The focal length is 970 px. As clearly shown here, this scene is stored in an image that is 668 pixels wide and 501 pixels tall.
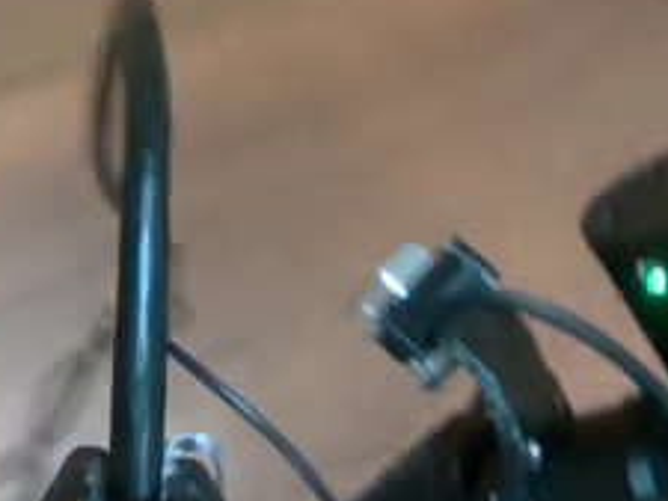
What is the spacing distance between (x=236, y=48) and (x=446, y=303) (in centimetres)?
52.2

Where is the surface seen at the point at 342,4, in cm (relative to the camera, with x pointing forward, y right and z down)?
(88.5, 0.7, -22.6)

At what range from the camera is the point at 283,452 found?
0.621 m

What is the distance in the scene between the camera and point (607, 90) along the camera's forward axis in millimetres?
928

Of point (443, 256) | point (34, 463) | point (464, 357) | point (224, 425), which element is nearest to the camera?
point (464, 357)

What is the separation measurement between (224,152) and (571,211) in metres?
0.289

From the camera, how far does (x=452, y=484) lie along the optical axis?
343mm

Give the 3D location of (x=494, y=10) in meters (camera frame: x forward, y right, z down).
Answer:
(0.942, 0.149, -0.229)

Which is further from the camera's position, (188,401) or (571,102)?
(571,102)

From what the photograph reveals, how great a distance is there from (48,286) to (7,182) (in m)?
0.090

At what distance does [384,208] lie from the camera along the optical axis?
77.3cm

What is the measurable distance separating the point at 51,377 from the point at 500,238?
36.9cm

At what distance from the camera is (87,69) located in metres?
0.754

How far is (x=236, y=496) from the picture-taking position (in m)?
0.615

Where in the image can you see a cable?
(135, 220)

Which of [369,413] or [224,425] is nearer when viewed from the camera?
[224,425]

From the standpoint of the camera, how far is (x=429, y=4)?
36.21 inches

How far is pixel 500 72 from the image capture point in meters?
0.898
